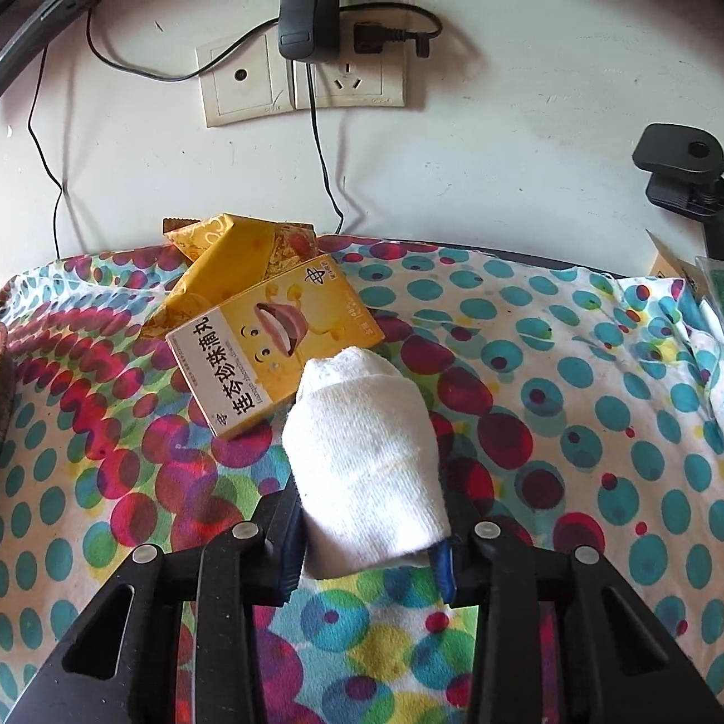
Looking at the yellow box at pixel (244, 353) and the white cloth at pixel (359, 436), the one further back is the yellow box.
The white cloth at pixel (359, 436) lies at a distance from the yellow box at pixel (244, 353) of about 6cm.
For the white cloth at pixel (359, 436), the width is 4cm.
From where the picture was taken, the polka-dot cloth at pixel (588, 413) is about 15cm away.
